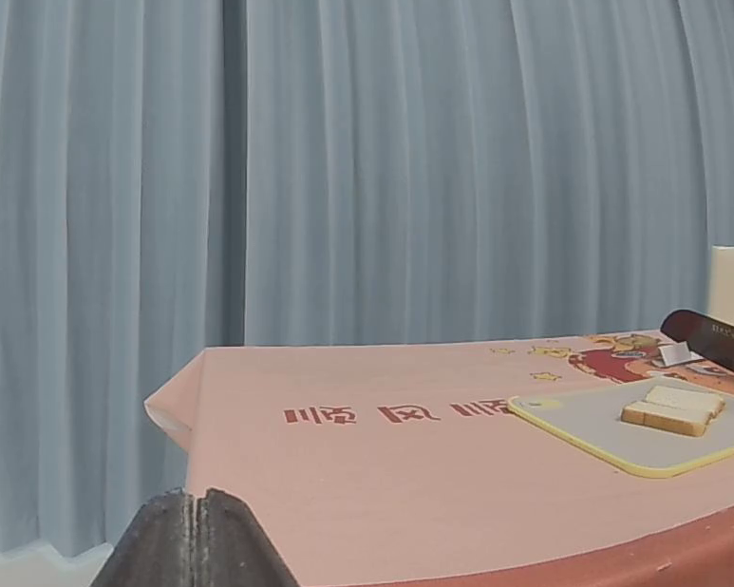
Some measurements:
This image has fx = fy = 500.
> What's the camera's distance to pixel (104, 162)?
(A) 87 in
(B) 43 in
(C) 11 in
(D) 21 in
(B) 43 in
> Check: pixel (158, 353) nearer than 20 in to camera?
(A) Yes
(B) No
(B) No
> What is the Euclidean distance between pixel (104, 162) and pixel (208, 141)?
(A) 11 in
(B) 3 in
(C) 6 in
(A) 11 in
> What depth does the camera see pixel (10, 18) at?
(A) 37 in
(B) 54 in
(A) 37 in
